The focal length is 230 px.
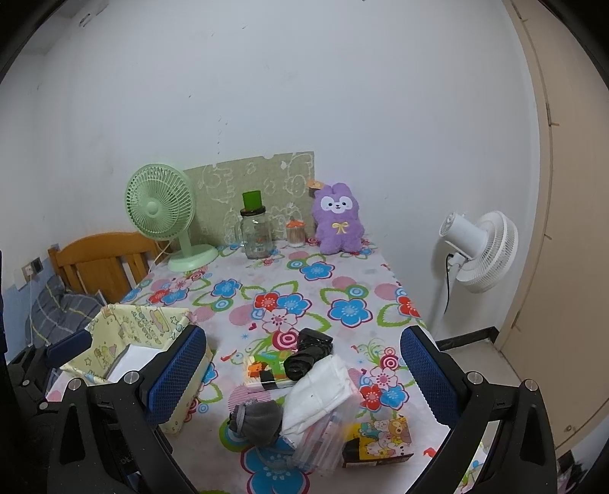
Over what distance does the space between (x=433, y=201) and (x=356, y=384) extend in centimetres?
70.8

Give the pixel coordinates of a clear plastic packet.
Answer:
[323, 444]

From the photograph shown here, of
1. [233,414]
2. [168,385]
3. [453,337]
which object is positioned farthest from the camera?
[453,337]

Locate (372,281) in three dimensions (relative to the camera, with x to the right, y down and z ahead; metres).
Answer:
(0.154, 0.045, 0.501)

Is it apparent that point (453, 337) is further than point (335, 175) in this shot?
Yes

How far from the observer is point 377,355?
1.026 feet

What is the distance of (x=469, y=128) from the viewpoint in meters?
0.594

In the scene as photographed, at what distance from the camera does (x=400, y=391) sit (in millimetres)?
250

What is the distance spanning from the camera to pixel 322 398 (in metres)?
0.202

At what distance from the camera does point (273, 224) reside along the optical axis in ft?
2.519

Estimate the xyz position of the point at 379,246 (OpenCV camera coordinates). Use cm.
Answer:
(27.1, -5.1, 79.7)

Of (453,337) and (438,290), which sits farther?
(453,337)

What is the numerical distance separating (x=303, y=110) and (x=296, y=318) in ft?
1.956

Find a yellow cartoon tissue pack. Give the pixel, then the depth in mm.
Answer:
[380,437], 179 mm

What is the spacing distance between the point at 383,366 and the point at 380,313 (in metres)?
0.122

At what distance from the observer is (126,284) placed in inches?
33.33

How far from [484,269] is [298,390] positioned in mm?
633

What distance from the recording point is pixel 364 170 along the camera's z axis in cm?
68.9

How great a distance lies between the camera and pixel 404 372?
27.6 cm
